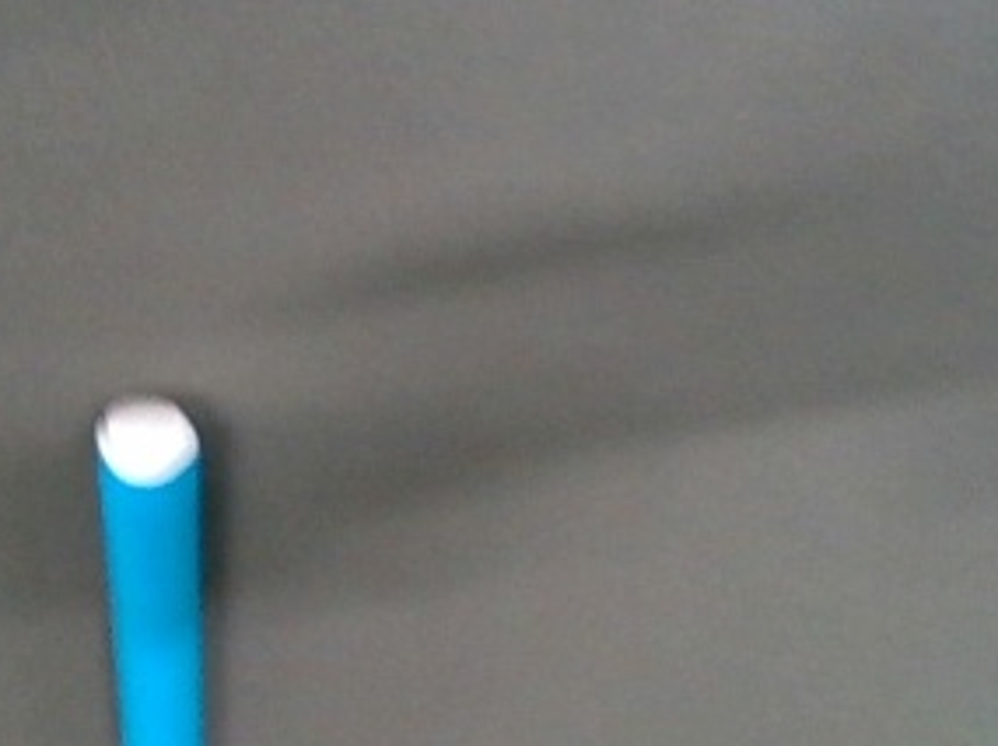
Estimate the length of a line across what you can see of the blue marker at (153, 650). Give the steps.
Actual span: about 1.5 cm
Endpoints: (113, 654), (200, 647)
Span in pixels = sqrt((200 - 113)^2 + (654 - 647)^2) = 87 px
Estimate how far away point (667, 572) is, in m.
0.236
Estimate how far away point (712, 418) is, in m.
0.212
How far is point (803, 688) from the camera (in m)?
0.258
